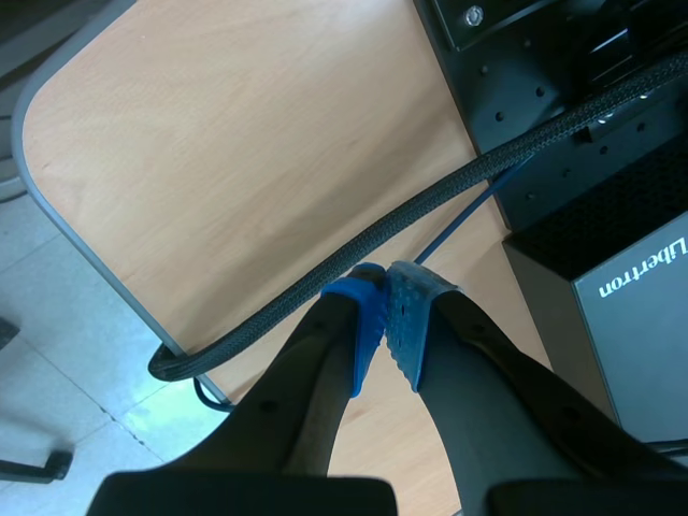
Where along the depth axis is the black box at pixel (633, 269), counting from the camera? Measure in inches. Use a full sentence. The black box at pixel (633, 269) sits 9.4 in from the camera.
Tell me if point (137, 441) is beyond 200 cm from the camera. no
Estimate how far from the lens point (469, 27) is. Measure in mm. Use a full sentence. Along the camera's viewing axis, point (469, 27) is 232 mm out.
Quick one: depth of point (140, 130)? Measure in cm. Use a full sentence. From the viewpoint of this photo, point (140, 130) is 23.2 cm away.
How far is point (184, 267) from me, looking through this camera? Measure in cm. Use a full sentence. Seen from the camera, point (184, 267) lies at a depth of 26.5 cm.
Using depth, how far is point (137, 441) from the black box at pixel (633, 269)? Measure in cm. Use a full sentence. Going straight from point (137, 441) to the black box at pixel (633, 269) covers 121.6 cm.
